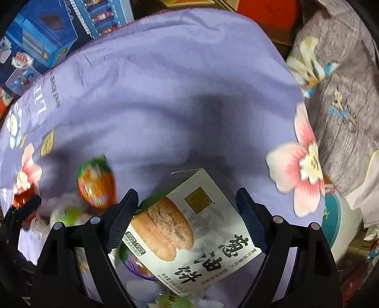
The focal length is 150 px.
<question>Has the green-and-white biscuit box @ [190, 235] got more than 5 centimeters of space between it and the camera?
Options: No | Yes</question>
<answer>Yes</answer>
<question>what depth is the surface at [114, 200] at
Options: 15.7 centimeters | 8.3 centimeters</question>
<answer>15.7 centimeters</answer>
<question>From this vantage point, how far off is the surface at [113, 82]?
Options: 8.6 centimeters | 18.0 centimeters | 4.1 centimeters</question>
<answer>18.0 centimeters</answer>
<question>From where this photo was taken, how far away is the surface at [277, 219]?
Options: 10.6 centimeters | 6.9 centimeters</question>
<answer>6.9 centimeters</answer>
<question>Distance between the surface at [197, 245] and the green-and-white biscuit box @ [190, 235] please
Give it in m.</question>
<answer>0.012 meters.</answer>
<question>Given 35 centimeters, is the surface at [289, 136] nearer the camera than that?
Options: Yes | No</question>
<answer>Yes</answer>
